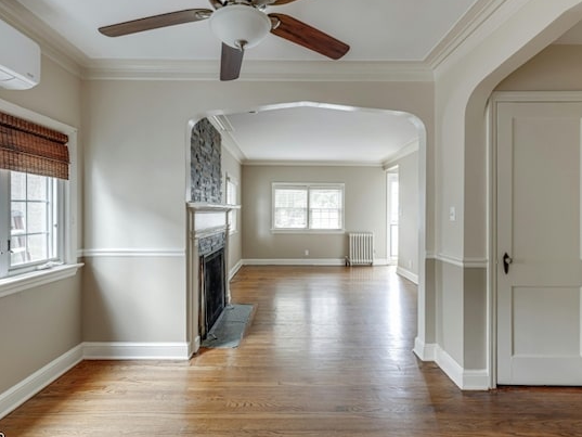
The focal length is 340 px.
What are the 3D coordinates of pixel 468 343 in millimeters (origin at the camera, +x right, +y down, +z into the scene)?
(1291, 906, 2473)

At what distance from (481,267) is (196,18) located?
2396mm

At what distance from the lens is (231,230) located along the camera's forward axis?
660 cm

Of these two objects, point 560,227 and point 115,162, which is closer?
point 560,227

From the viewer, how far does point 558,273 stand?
94.8 inches

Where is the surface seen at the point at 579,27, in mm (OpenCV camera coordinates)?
(1870, -1238, 2194)

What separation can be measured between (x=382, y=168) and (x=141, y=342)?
6789 millimetres

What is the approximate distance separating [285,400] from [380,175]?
6789 millimetres

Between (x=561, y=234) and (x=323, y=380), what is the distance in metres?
2.02

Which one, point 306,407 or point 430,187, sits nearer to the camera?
point 306,407

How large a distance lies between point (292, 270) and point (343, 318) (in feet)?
11.3

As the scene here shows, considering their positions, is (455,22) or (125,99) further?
(125,99)

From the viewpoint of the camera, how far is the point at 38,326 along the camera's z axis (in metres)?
2.42

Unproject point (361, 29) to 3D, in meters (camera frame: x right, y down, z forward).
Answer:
(0.48, -1.28, 2.31)

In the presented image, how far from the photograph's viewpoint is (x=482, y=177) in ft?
8.04

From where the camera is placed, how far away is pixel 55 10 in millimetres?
2108

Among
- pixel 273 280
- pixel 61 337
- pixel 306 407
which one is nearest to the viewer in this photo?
pixel 306 407

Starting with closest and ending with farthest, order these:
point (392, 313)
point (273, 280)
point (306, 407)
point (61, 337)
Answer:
point (306, 407)
point (61, 337)
point (392, 313)
point (273, 280)

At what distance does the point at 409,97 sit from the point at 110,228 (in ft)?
9.15

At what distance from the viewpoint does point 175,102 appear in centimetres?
290

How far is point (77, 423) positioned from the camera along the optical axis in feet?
6.75

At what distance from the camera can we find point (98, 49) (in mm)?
2612

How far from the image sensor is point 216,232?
3.98 meters
